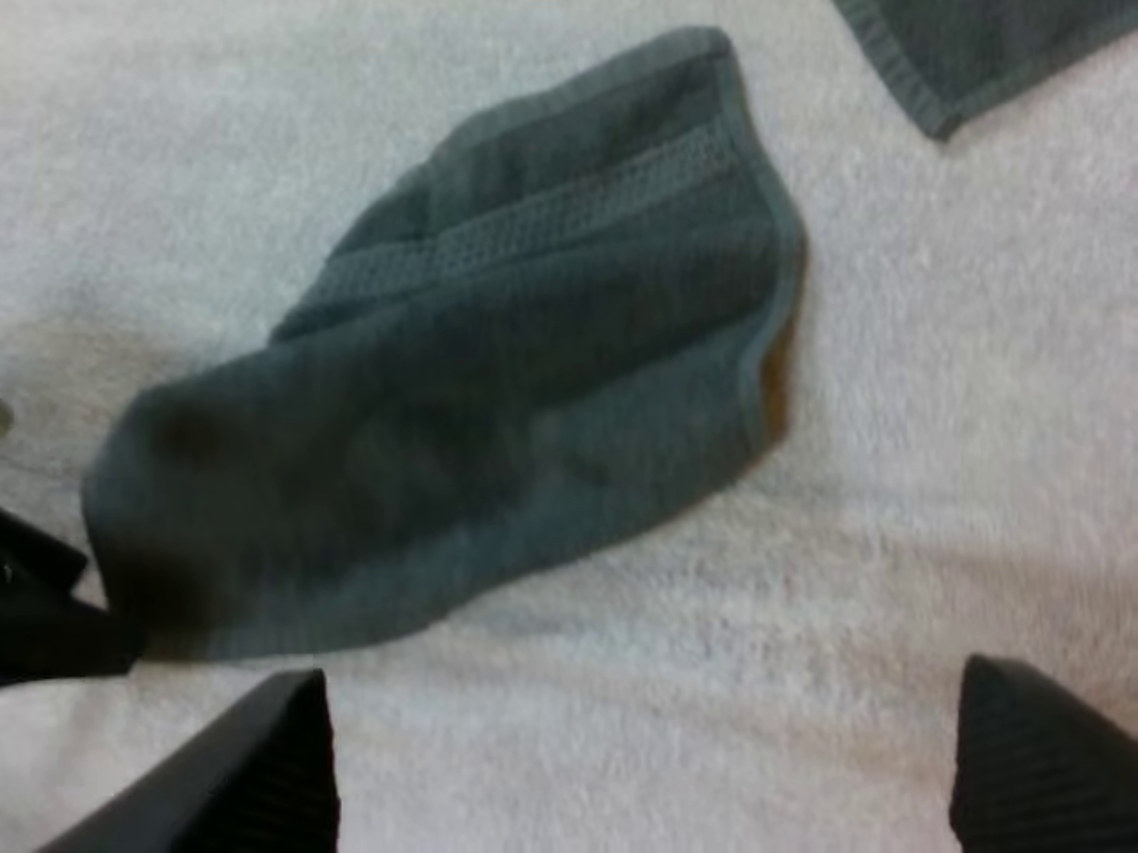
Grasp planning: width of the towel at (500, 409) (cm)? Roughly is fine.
17 cm
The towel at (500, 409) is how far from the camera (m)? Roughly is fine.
0.43 m
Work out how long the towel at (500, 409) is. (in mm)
329 mm
